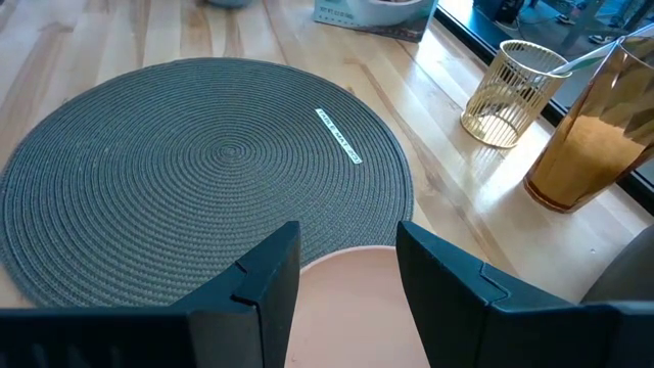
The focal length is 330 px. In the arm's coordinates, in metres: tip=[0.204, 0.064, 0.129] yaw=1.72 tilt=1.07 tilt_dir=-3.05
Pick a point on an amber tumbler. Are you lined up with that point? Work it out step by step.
Amber tumbler: at (598, 147)
Spot straight below the gripper: (317, 355)
Offset right in the picture ~ 0.240 m
Offset up in the picture ~ 0.157 m
Picture right, in the arm's axes = (cos(yaw), sin(yaw)) = (cos(1.72), sin(1.72)) = (-0.149, 0.989)
Picture up, in the arm's axes = (-sin(yaw), cos(yaw)) = (-0.989, -0.149)
Move = offset right * picture right + offset up * picture up = 0.240 * (-0.149, 0.989) + 0.157 * (-0.989, -0.149) = (-0.191, 0.214) m
Goal = tip + move = (0.204, 0.064) + (-0.191, 0.214) = (0.013, 0.278) m
Length of the move = sqrt((-0.191)**2 + 0.214**2) = 0.287 m
Lined up (within 0.02 m)? 0.287 >= 0.02, so no
